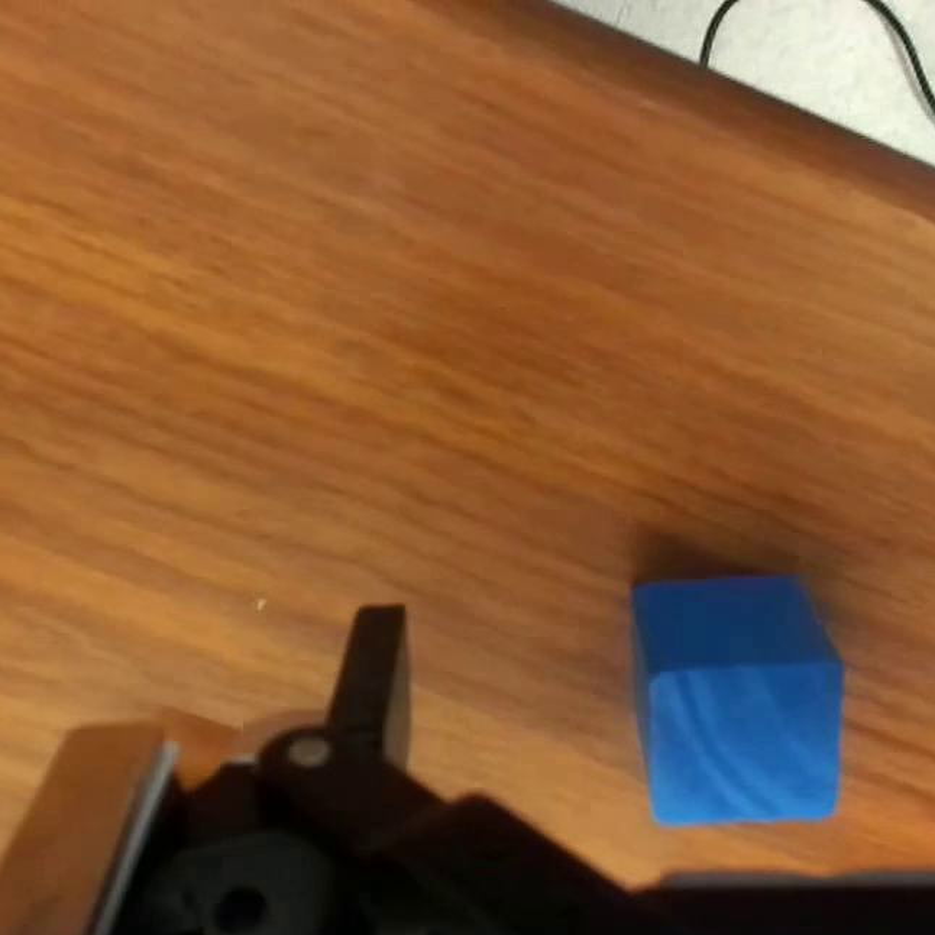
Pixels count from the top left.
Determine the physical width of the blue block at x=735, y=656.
30 mm
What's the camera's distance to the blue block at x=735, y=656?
157 mm
